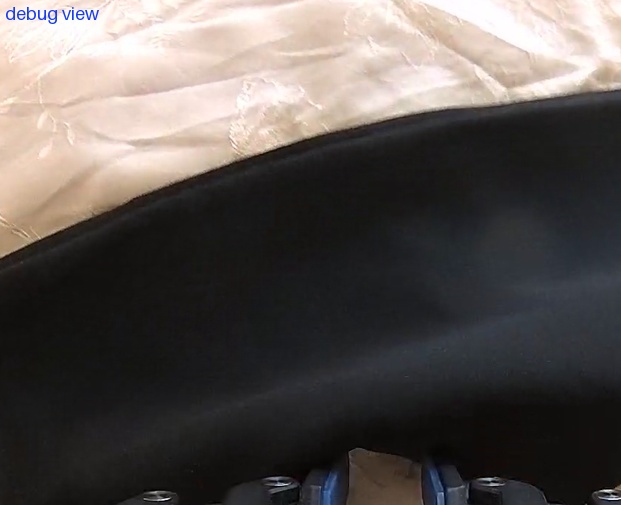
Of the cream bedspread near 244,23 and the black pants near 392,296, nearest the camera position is the black pants.
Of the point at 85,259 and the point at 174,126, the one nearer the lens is the point at 85,259.
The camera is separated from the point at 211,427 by 157 mm.
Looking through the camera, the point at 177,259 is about 194 mm away.
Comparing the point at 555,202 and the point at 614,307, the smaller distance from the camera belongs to the point at 614,307.
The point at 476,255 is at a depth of 200 mm.
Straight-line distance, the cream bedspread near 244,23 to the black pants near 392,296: 159 mm.
